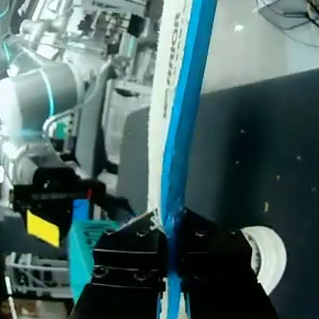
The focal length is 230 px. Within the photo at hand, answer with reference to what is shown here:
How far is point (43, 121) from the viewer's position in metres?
0.378

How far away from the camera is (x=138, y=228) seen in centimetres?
9.4

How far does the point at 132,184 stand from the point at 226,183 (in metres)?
0.387

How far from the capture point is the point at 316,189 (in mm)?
195

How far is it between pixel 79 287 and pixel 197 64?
87.0 centimetres

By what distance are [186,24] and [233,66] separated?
4.647ft

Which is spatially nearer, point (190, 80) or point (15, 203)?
point (190, 80)

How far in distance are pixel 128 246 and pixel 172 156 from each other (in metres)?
0.038

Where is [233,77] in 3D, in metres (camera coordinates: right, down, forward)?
(0.456, -0.495, 1.301)

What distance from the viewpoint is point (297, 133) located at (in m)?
0.221

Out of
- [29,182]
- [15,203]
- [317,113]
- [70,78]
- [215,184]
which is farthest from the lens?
[70,78]

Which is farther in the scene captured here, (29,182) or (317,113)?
(29,182)

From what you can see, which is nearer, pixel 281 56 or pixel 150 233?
pixel 150 233

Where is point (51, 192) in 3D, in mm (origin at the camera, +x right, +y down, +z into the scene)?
(-136, 45, 268)

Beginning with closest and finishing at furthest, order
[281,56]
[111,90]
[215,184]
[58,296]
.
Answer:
1. [215,184]
2. [281,56]
3. [111,90]
4. [58,296]

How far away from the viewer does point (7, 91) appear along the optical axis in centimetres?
31.1

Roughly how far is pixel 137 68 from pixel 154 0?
4.163 feet

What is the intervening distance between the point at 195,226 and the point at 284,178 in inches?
7.31

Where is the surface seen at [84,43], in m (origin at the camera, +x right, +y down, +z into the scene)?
(-1.257, -1.839, 3.273)

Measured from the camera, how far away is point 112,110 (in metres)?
1.416

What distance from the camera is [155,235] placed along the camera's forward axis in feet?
0.291

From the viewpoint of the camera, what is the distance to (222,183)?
1.078ft

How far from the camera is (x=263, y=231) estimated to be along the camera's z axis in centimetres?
23.4
